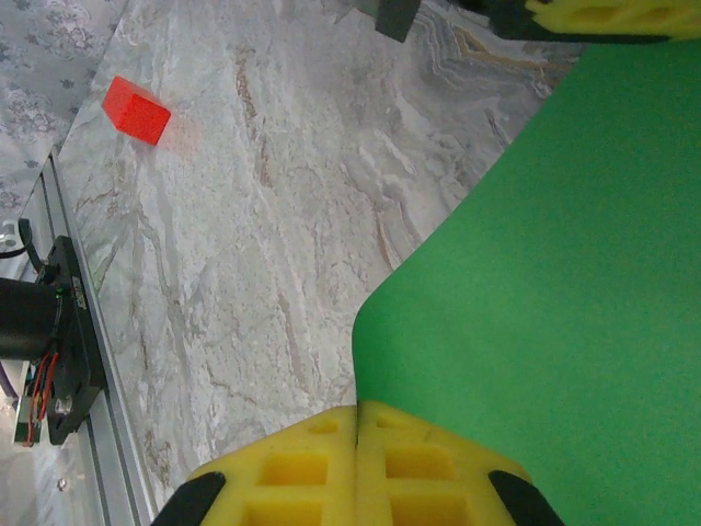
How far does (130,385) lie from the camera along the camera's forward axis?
268 millimetres

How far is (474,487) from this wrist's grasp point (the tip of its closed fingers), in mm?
38

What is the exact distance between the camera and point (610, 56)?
12.1cm

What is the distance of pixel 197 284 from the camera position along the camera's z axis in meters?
0.244

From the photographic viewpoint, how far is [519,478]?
2.43 inches

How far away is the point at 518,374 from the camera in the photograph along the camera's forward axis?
0.392 feet

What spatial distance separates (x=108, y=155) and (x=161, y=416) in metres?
0.279

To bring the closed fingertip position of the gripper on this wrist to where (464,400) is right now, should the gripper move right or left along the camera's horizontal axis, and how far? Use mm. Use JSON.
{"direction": "right", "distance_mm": 32}

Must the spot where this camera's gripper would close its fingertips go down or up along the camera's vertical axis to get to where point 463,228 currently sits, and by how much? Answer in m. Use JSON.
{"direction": "up", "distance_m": 0.047}

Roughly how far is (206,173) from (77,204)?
24.9 cm

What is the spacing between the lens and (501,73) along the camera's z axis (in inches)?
5.78

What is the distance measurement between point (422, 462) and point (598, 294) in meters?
0.070

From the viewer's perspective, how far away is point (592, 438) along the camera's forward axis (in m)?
0.104

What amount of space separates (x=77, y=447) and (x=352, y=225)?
10.70 inches

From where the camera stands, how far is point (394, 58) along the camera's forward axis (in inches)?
7.19

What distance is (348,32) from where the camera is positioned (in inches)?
8.16

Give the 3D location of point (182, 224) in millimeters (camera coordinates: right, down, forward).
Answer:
(-109, -25, 273)

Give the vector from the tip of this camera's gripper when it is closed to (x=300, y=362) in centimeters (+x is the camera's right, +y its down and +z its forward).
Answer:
(-2.2, 0.5, 8.4)

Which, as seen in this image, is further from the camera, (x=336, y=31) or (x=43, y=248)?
(x=43, y=248)

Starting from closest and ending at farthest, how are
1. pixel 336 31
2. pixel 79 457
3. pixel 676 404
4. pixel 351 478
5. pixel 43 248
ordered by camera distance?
pixel 351 478
pixel 676 404
pixel 336 31
pixel 79 457
pixel 43 248

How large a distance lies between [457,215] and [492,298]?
31mm

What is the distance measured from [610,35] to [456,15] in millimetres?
94

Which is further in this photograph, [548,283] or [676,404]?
[548,283]

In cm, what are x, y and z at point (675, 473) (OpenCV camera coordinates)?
(7.0, 4.6, 9.2)

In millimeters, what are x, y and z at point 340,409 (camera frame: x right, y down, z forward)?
(-2, 30, 87)

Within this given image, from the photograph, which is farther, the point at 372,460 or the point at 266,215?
the point at 266,215

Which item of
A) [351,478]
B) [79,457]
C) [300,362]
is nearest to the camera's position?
[351,478]
